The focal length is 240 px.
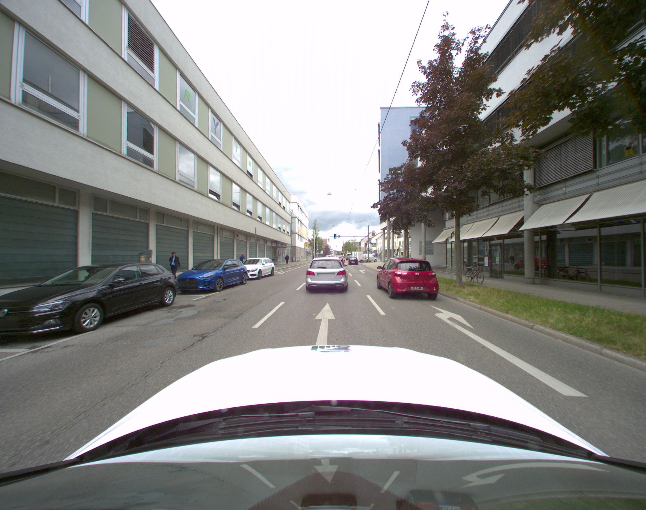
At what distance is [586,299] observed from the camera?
8069 millimetres

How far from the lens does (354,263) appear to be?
42011 mm

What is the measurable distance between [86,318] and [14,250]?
515cm

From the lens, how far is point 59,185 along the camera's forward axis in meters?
8.48

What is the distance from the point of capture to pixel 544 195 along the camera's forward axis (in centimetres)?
1220

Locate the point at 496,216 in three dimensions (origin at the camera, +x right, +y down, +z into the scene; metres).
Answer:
(10.94, -2.40, 15.65)

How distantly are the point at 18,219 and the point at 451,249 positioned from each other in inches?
994

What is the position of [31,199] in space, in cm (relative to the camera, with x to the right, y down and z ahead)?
(-943, -170, 770)

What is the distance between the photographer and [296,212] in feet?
177

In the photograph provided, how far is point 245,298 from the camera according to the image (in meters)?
8.71

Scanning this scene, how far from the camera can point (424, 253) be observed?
89.4ft

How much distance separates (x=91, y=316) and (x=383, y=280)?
8.94 m

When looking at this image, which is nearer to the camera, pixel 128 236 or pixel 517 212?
pixel 128 236

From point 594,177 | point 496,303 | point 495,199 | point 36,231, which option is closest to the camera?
point 496,303

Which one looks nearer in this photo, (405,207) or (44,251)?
(44,251)

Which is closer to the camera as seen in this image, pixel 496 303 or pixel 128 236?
pixel 496 303

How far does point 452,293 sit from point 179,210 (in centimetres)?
1429

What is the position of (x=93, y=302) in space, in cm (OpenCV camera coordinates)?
(-527, 108, 543)

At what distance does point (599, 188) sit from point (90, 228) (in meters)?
20.0

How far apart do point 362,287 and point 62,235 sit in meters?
11.5

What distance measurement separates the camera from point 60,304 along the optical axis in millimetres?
4941

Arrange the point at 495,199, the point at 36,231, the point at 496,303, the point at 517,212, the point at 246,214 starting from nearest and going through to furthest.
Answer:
1. the point at 496,303
2. the point at 36,231
3. the point at 517,212
4. the point at 495,199
5. the point at 246,214

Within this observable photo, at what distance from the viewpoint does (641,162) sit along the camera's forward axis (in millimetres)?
8325
